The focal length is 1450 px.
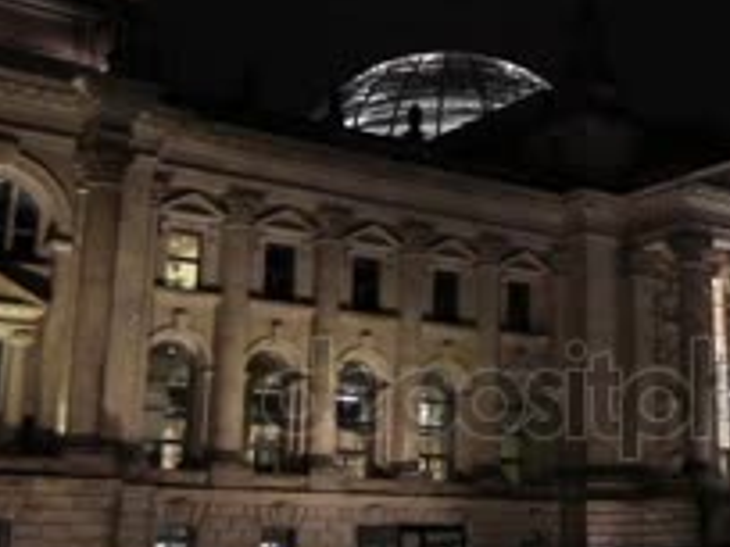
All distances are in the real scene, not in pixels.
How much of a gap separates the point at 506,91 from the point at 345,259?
25296mm

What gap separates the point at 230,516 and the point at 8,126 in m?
13.3

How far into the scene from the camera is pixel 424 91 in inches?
2884

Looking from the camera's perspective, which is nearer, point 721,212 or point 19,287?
point 19,287

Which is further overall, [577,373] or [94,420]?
[577,373]

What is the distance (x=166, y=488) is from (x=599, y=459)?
1573 centimetres

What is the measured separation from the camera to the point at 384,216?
5209 cm

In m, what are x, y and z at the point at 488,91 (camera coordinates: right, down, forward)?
(6.15, -9.15, 72.82)

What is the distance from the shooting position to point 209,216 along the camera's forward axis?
4843 cm

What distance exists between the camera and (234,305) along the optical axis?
157ft

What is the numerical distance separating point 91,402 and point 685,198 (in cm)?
2305

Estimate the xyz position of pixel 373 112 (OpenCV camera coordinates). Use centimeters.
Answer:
(47, -802, 7318)

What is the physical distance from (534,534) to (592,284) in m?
9.55

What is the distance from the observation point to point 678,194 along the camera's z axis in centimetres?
5341

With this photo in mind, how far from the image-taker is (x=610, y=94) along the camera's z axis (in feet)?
193

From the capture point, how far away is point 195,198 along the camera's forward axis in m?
48.1

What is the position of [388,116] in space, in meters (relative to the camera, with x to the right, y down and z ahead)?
(1.16, -7.75, 72.25)

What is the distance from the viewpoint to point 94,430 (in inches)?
1659

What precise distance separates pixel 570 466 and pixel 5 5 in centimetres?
2436

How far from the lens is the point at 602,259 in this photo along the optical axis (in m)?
55.1

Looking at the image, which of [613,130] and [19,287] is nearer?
[19,287]
